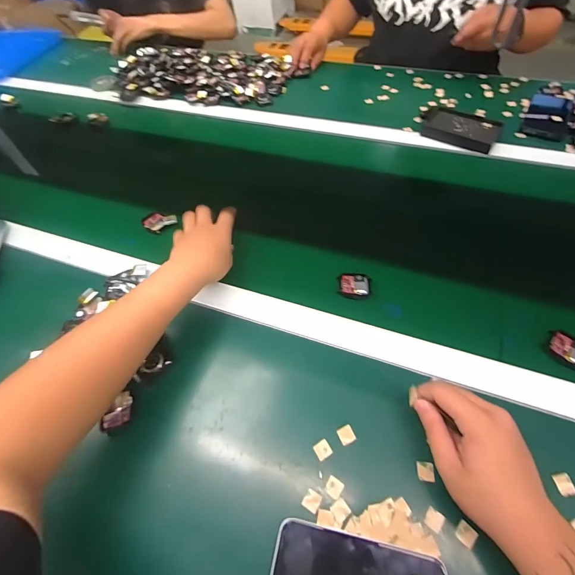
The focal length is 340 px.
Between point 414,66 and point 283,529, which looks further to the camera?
point 414,66

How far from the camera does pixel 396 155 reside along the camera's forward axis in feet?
3.016

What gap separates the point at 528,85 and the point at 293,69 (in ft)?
1.896

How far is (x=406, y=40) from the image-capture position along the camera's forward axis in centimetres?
82.5

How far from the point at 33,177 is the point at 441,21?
160.6 centimetres

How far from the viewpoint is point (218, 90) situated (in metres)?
0.802

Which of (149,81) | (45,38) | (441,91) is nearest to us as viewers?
(441,91)

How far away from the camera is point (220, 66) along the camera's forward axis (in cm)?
86.5

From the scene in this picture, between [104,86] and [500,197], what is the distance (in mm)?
1071

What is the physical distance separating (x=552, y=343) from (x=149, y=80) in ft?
3.274

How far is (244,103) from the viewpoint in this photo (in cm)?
77.5

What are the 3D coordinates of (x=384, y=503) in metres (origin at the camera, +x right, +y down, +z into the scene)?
(0.095, 0.203, 0.351)

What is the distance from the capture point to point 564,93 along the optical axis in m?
0.680

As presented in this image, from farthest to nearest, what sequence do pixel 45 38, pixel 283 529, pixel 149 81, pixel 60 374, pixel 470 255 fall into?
pixel 45 38
pixel 470 255
pixel 149 81
pixel 283 529
pixel 60 374

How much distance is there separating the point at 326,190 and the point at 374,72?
354mm

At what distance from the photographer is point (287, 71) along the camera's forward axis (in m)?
0.838

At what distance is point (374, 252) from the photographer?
1050mm

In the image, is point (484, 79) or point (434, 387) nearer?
point (434, 387)

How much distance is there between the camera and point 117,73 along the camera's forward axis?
85.8 centimetres

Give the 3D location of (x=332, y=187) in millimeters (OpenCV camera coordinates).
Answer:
(145, -319, 1032)

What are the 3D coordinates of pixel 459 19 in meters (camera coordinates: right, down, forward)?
(0.426, -0.664, 0.743)

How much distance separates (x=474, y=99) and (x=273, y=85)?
479 millimetres

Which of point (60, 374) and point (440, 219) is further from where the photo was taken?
point (440, 219)
